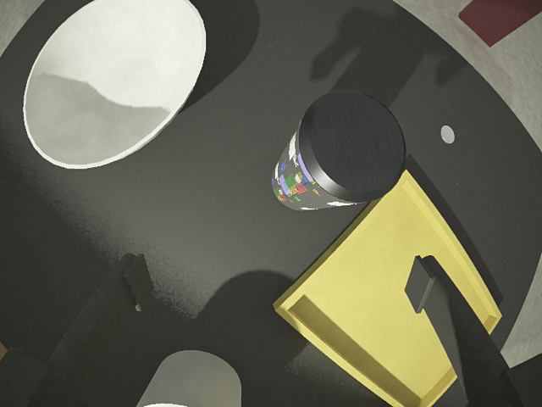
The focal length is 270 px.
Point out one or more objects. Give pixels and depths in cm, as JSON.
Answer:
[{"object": "coin", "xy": [447, 134], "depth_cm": 26.0}, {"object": "can", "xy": [340, 153], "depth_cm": 10.8}, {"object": "tray", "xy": [378, 302], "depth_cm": 24.0}, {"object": "bowl", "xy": [113, 79], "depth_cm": 22.7}]

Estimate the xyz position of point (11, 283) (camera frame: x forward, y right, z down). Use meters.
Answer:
(0.205, -0.314, 0.097)

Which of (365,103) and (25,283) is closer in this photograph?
(365,103)

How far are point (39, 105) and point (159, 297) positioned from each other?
0.22m

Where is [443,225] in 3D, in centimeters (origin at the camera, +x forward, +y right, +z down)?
(23.4, 17.6, 2.2)

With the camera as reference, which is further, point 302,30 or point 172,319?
point 302,30

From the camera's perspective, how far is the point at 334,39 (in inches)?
10.03

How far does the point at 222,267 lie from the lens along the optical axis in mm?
232

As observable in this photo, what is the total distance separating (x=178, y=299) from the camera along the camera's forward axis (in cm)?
22.6

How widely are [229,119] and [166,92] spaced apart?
0.225 ft

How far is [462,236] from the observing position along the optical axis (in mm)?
257

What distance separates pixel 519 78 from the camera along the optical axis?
1.27 meters

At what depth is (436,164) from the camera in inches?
10.15

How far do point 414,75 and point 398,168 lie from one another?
0.23 m

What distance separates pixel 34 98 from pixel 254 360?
1.102 feet

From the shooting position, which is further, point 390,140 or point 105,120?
point 105,120

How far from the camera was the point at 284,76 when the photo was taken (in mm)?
247

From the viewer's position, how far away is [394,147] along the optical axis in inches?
4.34
